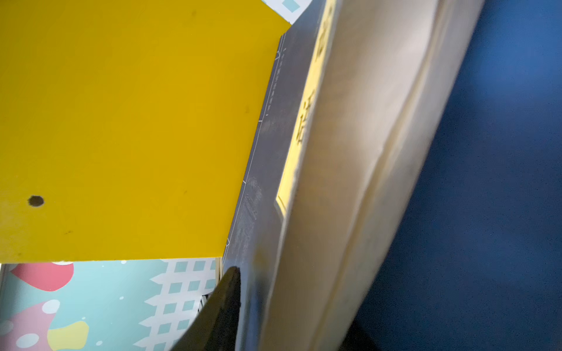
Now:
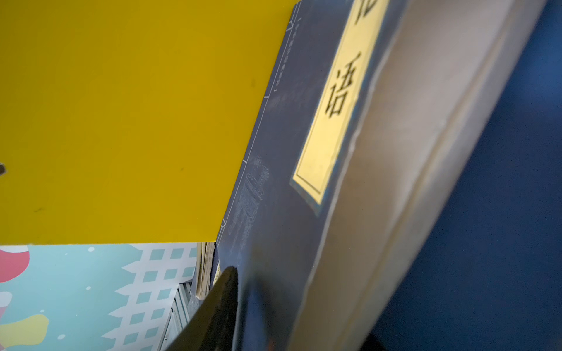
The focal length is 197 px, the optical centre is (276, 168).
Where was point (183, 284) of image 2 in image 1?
[206, 296]
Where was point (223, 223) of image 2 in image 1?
[227, 242]
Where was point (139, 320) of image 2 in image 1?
[166, 330]
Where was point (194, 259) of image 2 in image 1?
[214, 271]
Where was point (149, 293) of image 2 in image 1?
[175, 304]
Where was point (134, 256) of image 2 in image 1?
[161, 268]
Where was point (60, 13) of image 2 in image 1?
[84, 78]
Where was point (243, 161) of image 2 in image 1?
[243, 182]
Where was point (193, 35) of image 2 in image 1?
[190, 78]
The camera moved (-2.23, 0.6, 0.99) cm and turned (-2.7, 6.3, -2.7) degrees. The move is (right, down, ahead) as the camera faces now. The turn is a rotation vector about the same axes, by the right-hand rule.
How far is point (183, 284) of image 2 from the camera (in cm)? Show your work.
Same point in image 1: (206, 296)
Lens distortion: small, but non-square pixels can throw off triangulation
Depth by eye ≈ 58.3 cm
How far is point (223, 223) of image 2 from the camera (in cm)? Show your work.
Same point in image 1: (227, 242)
Lens distortion: small
Corrected for the turn = (227, 242) rotated by (2.7, -6.3, 2.7) degrees = (201, 231)
Shift in x = 201 - 223 = -22 px
Pixels from centre = 201 - 276 = -75 px
Depth = (focal length * move right - pixels from centre * move ahead) / shift = (197 * (-2.23) - (-75) * 0.99) / (-22) = (-439.31 - (-74.25)) / (-22) = -365.06 / (-22) = 16.6 cm
